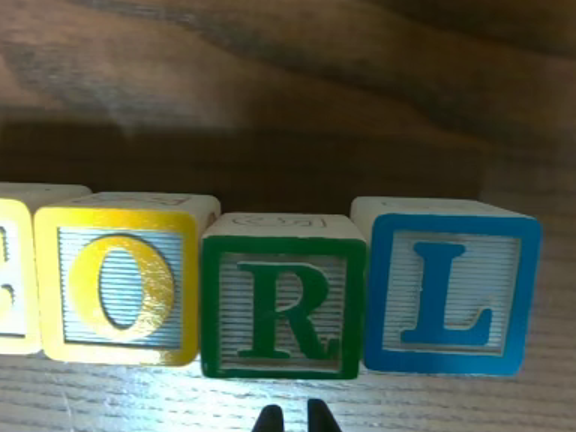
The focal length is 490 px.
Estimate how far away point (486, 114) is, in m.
0.109
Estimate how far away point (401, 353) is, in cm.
9.0
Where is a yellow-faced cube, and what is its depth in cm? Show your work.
Position in the image: (116, 239)
Edge pixels: (39, 275), (198, 280)
Span in pixels = √((198 − 39)² + (280 − 275)²) = 159 px
Physical span ≈ 2.9 cm
Distance = focal length × physical span / span in pixels = 490 × 2.9 / 159 = 8.9 cm
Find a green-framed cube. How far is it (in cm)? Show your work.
Position in the image: (282, 260)
Edge pixels: (201, 294), (363, 297)
Span in pixels = √((363 − 201)² + (297 − 294)²) = 162 px
Physical span ≈ 2.9 cm
Distance = focal length × physical span / span in pixels = 490 × 2.9 / 162 = 8.8 cm
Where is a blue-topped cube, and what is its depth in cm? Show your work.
Position in the image: (453, 258)
Edge pixels: (368, 283), (533, 290)
Span in pixels = √((533 − 368)² + (290 − 283)²) = 165 px
Physical span ≈ 3.0 cm
Distance = focal length × physical span / span in pixels = 490 × 3.0 / 165 = 8.9 cm
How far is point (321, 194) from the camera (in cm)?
11.4
